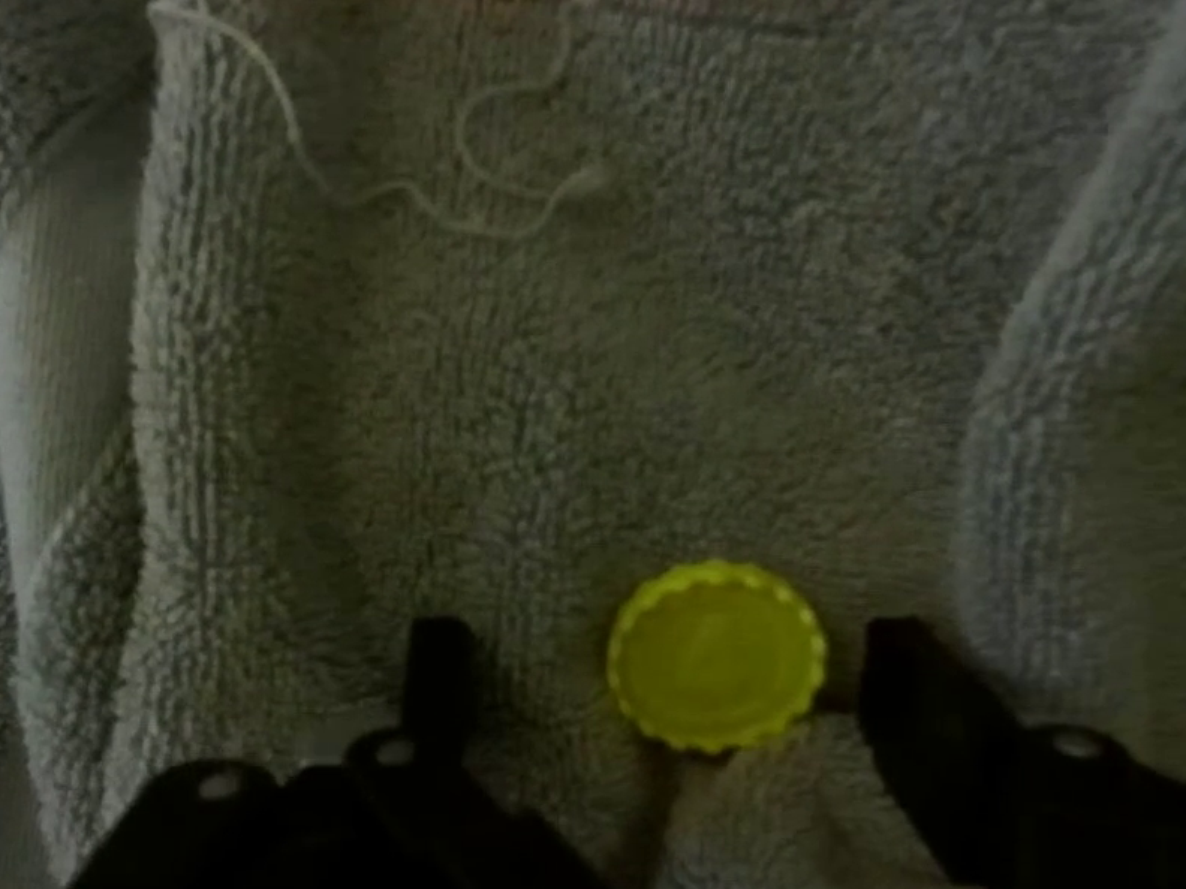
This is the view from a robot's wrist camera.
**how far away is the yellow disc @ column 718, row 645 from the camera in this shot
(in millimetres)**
The camera is 154 millimetres from the yellow disc @ column 718, row 645.

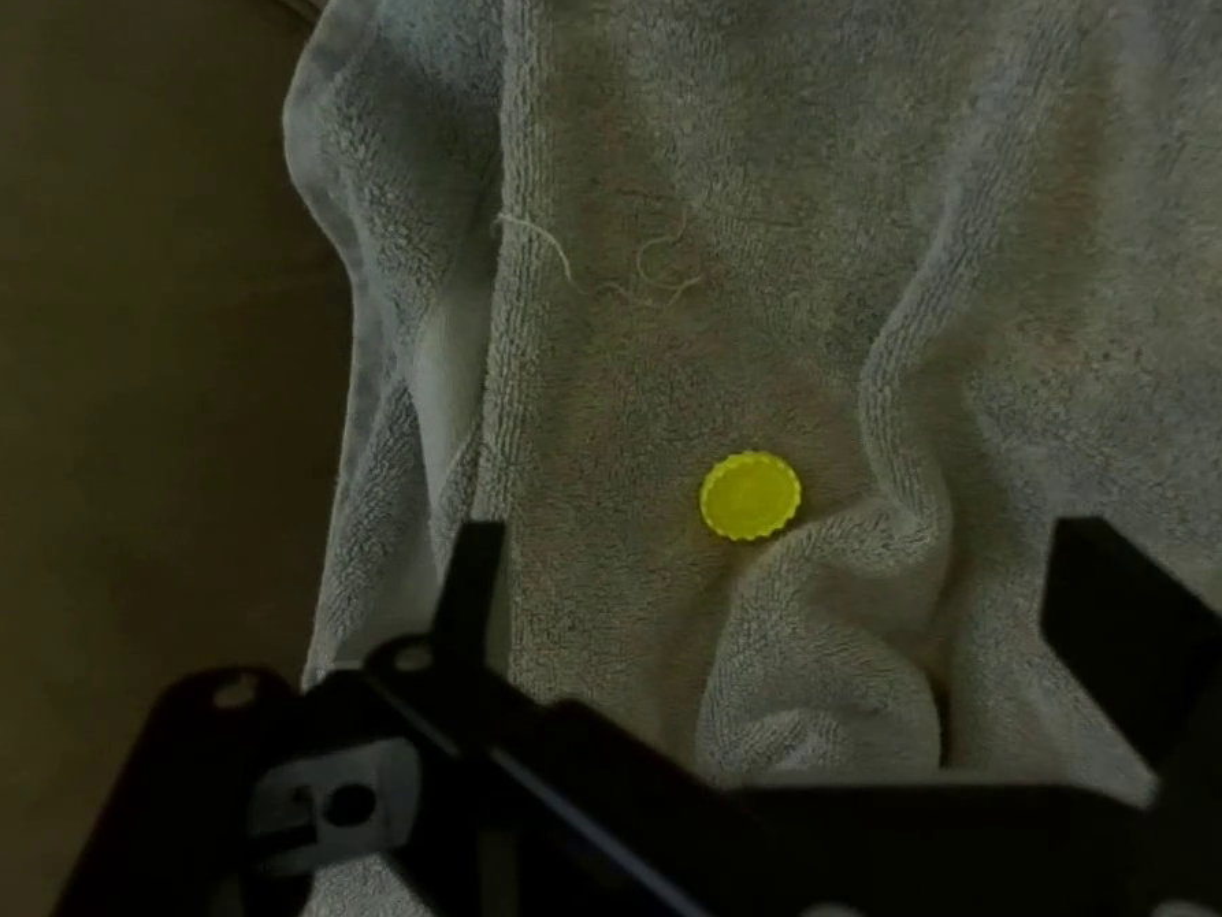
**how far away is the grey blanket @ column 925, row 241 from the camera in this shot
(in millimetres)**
The camera is 286 millimetres from the grey blanket @ column 925, row 241.

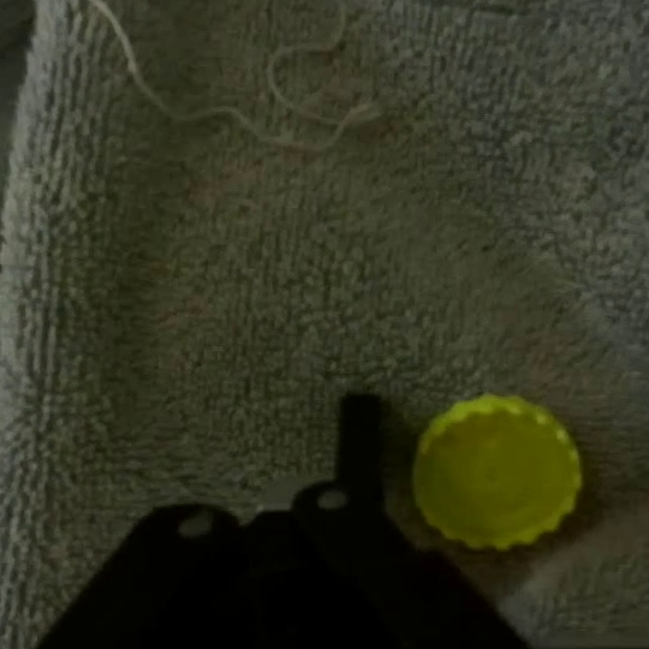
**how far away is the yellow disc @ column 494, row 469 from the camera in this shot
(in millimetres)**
The camera is 158 millimetres from the yellow disc @ column 494, row 469.

